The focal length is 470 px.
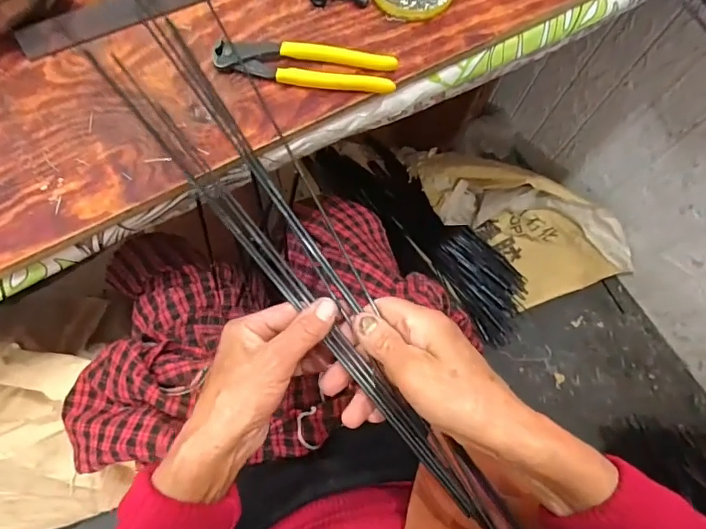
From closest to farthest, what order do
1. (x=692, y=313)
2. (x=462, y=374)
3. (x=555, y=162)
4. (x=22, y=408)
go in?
(x=462, y=374), (x=22, y=408), (x=692, y=313), (x=555, y=162)

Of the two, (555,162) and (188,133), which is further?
(555,162)

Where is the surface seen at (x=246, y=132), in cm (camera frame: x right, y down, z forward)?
(-9.3, -11.5, 40.0)

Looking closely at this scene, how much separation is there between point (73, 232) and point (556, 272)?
3.503 feet

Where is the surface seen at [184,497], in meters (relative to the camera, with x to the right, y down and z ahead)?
(-0.105, 0.145, 0.284)

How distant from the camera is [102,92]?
0.415 metres

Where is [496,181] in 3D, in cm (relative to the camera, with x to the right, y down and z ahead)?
(31.4, -18.3, 105.2)

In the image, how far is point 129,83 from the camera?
15.87 inches

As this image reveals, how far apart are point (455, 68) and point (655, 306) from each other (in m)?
0.953

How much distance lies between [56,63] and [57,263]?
0.189 metres

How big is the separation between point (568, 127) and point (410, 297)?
2.623 ft

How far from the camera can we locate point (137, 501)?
0.920 ft

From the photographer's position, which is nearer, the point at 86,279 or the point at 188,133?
the point at 188,133

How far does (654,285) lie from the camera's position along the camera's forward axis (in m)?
1.112

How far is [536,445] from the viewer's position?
27.3 cm

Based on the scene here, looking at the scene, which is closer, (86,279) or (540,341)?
(86,279)

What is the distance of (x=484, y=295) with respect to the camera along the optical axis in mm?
1136

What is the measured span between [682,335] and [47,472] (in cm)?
129.0

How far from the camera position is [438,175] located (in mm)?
1092

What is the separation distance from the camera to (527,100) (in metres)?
1.203

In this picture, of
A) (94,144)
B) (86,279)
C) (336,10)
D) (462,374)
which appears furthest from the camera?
(86,279)

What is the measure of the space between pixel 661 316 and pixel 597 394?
23.7 centimetres

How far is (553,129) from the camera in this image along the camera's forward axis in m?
1.162
